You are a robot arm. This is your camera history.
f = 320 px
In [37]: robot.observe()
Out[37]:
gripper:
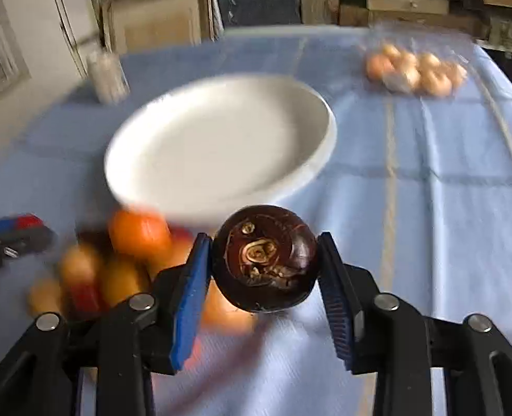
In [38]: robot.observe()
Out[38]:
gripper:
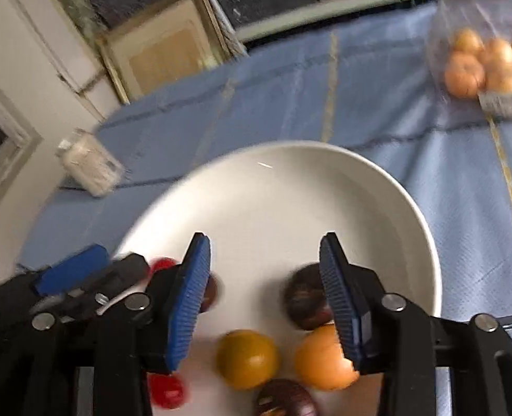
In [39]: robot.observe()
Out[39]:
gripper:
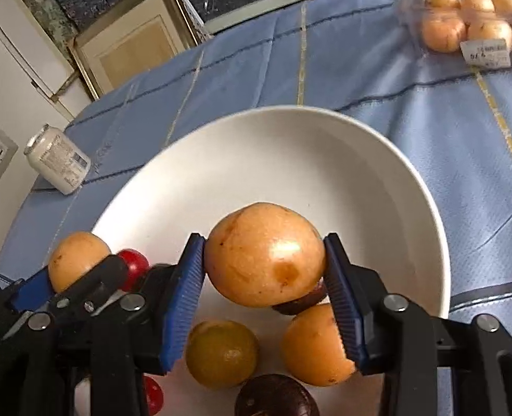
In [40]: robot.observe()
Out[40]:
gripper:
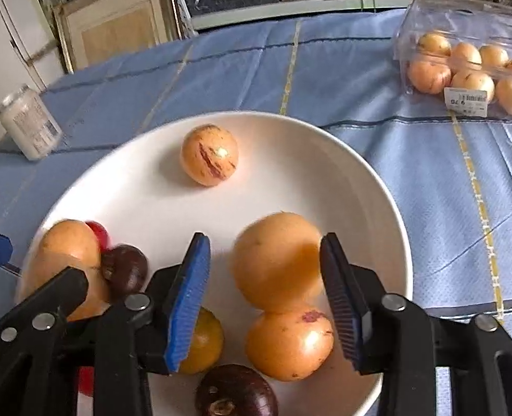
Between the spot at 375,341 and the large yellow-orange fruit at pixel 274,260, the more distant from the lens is the large yellow-orange fruit at pixel 274,260.
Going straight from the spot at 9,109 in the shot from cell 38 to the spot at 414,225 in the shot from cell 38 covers 59.4 inches.
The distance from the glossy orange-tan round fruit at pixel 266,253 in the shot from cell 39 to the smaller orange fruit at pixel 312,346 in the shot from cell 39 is 2.0 inches.
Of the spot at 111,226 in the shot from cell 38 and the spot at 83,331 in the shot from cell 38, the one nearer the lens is the spot at 83,331 in the shot from cell 38.
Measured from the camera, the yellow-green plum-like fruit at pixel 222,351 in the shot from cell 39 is 5.3 inches away.
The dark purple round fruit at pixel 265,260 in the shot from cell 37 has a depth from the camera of 4.2 inches.
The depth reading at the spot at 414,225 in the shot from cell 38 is 6.6 inches.
